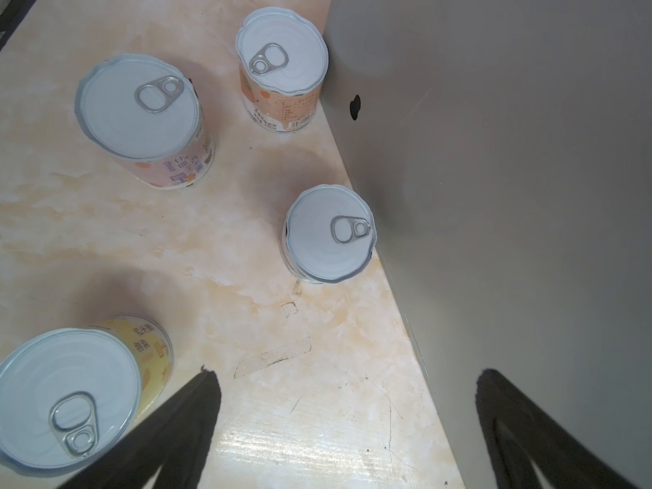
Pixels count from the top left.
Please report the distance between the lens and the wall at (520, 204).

About 4.6 inches

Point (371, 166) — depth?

About 9.2 inches

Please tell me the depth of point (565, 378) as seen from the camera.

About 5.0 inches

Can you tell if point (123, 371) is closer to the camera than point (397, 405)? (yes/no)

Yes

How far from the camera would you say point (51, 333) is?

About 6.8 inches

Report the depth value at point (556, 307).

About 4.7 inches

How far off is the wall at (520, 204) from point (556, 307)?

About 1.8 inches

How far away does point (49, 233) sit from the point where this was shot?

About 9.1 inches

